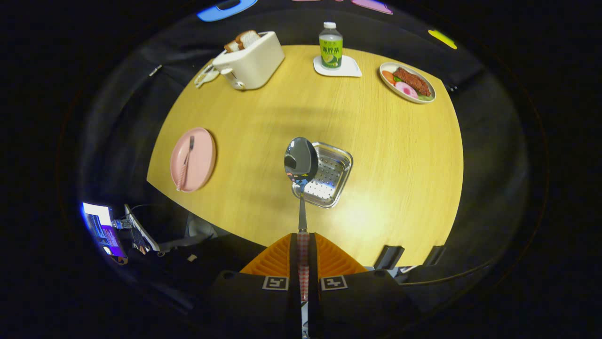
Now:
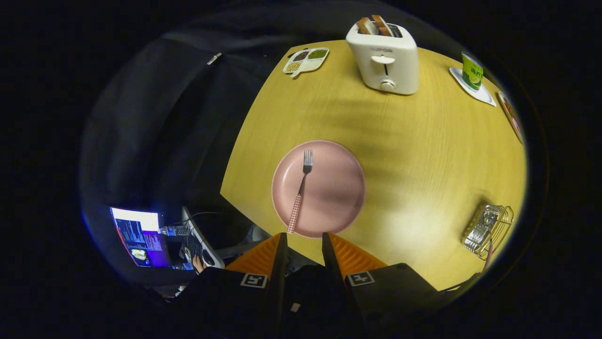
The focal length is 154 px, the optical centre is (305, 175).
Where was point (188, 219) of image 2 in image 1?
[129, 213]
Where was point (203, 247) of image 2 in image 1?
[142, 235]
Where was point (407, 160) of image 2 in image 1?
[242, 133]
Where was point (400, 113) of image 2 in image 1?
[247, 103]
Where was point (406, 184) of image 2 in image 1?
[240, 149]
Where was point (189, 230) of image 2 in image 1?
[131, 223]
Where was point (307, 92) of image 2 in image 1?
[201, 98]
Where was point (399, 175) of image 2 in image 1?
[236, 144]
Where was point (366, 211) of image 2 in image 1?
[217, 171]
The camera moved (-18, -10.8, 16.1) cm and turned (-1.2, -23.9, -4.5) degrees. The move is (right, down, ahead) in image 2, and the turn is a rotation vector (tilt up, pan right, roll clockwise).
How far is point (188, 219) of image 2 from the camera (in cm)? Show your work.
In image 1: (129, 213)
Lens distortion: too large to triangulate
Depth ≈ 63.4 cm
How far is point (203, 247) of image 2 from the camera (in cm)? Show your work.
In image 1: (142, 235)
Lens distortion: too large to triangulate
Depth ≈ 55.5 cm
